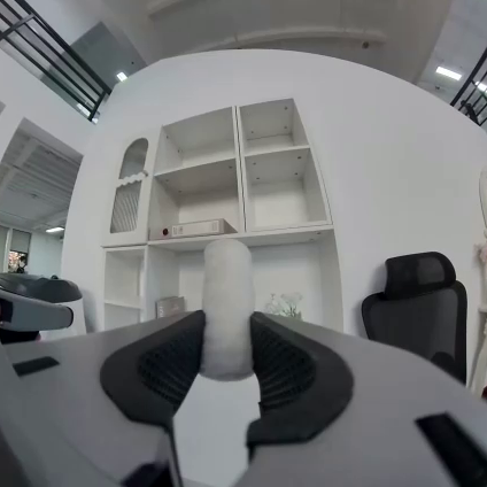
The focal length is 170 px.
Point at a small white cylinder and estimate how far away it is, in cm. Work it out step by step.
Location: (226, 306)
Edge pixels: (202, 309), (253, 310)
Span in pixels = √((253 − 202)² + (310 − 309)²) = 51 px
Real span ≈ 3.2 cm
Distance = focal length × real span ÷ span in pixels = 170 × 3.2 ÷ 51 = 10.7 cm
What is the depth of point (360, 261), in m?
0.679
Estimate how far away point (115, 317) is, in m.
0.729
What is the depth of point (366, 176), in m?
0.752
